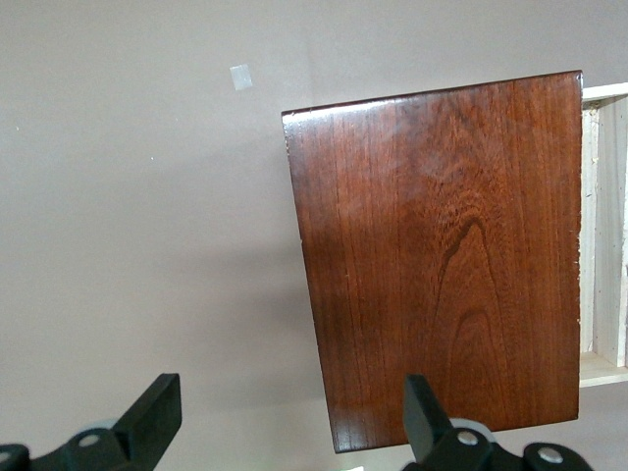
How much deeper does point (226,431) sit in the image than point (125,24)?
134 mm.
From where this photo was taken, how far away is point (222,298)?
575 mm.
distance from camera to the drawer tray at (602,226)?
425 mm.
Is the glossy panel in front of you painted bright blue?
No, the glossy panel is reddish-brown with a visible wood grain.
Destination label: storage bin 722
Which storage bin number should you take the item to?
Bin 722
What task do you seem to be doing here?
I seem to be reaching toward a glossy brown wooden panel, perhaps to grasp or move it.
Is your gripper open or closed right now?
My gripper is open, with its two black fingers spread well apart.
